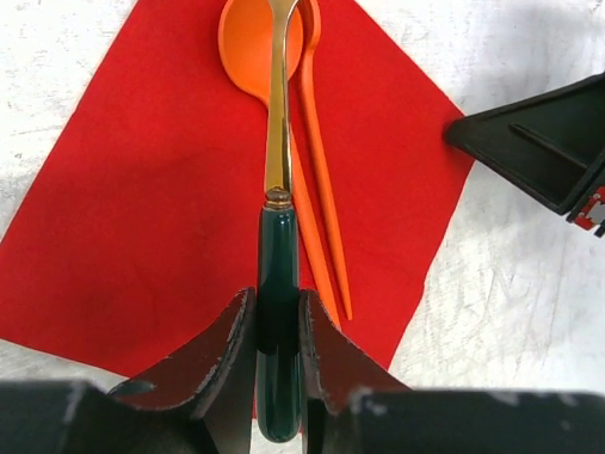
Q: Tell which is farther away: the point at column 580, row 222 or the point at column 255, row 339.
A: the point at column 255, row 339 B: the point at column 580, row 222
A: B
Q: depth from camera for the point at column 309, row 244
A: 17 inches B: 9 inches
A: B
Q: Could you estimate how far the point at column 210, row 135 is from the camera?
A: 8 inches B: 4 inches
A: A
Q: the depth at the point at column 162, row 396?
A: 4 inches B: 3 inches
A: B
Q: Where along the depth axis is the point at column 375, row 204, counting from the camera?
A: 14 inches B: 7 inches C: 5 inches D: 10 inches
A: D
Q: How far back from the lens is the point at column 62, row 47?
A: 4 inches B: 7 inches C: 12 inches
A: B
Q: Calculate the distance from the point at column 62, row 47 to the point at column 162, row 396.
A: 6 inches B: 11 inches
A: A
